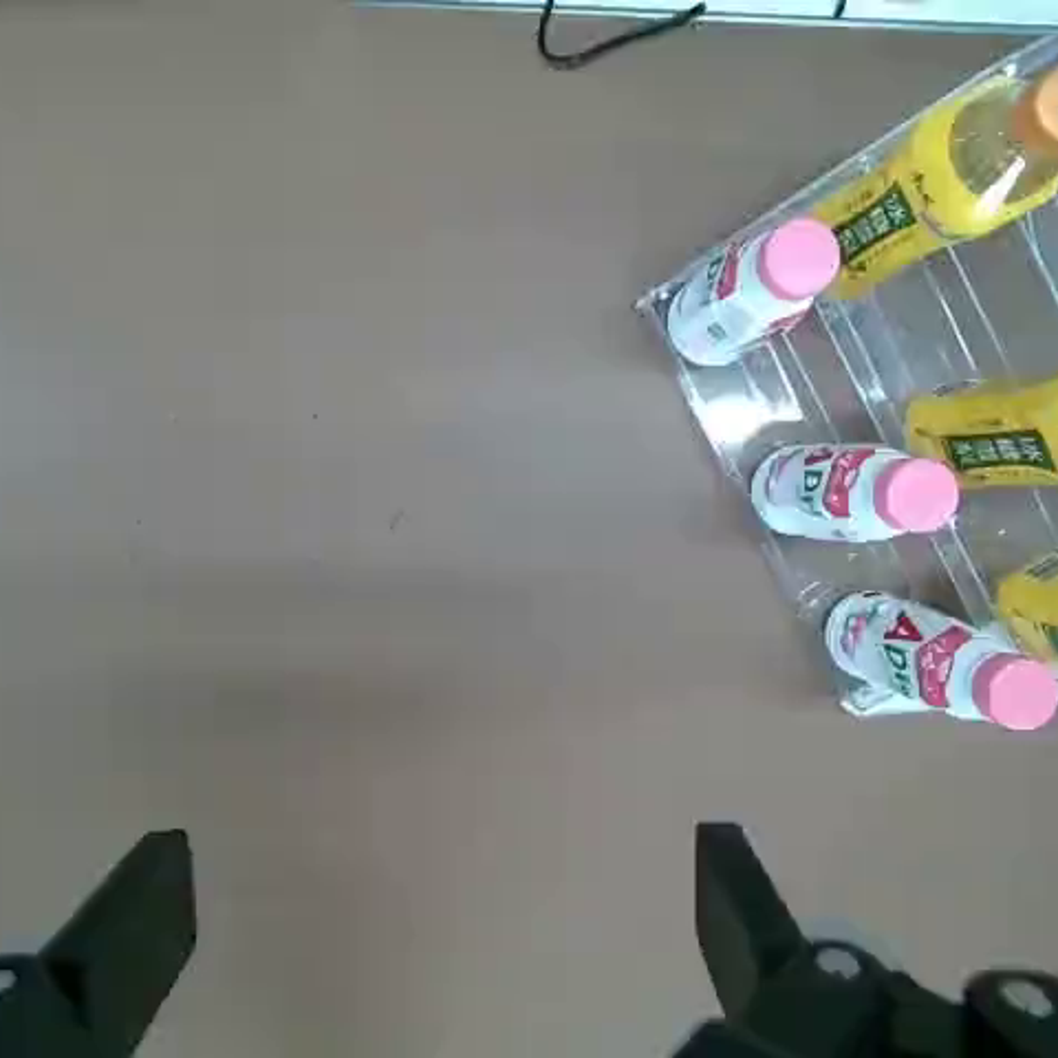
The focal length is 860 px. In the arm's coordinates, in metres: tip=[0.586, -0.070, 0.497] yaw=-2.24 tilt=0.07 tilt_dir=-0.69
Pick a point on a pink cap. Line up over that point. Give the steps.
Pink cap: pixel (796, 265)
Spot straight below the gripper: (489, 577)
Gap right in the picture: about 0.163 m
Gap up in the picture: about 0.179 m
Picture right, in the arm's axes = (cos(yaw), sin(yaw)) = (cos(-2.24), sin(-2.24)) = (-0.620, -0.784)
Picture up, in the arm's axes = (-sin(yaw), cos(yaw)) = (0.784, -0.620)
Move = gap right * picture right + gap up * picture up = 0.163 * (-0.620, -0.784) + 0.179 * (0.784, -0.620) = (0.039, -0.239) m
New position = tip + move = (0.586, -0.070) + (0.039, -0.239) = (0.625, -0.309) m
Distance to move = sqrt(0.039^2 + (-0.239)^2) = 0.242 m
Already lined up (within 0.02 m)? 0.242 >= 0.02, so no
